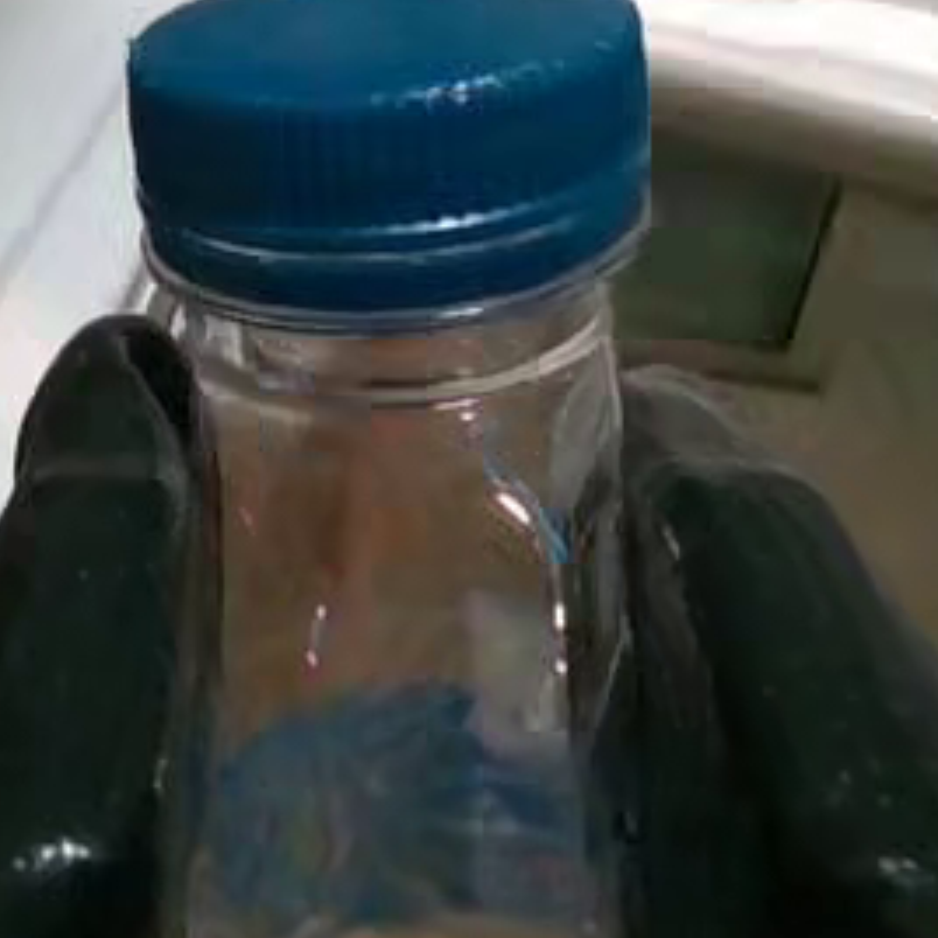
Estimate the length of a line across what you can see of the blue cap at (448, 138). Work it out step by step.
True size ≈ 2.9 cm
Edges: (131, 138), (649, 138)
Size in the image = 649 - 131 = 518 px
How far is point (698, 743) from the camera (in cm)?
6.7
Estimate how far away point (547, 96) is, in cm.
7.3
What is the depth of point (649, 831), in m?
0.076
